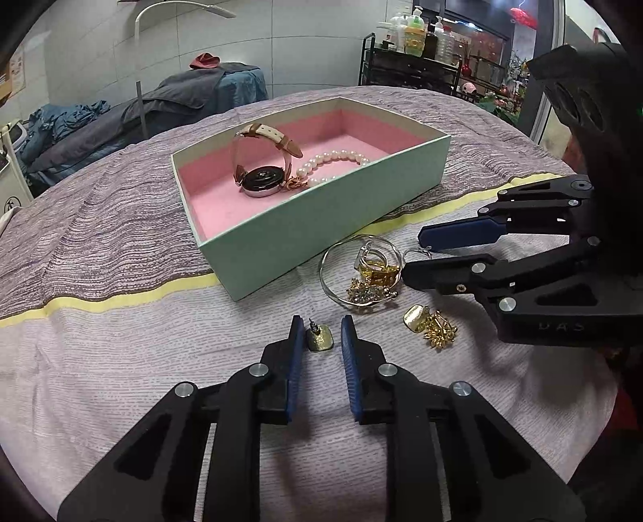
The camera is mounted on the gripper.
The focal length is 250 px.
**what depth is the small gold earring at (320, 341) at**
11.9 centimeters

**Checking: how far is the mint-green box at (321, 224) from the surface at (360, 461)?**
12.3 centimeters

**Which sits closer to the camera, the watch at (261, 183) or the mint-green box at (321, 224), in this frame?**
The mint-green box

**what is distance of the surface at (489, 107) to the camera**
151.7 centimeters

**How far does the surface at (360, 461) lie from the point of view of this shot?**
7.8 centimeters

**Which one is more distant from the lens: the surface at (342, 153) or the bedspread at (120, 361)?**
The surface at (342, 153)

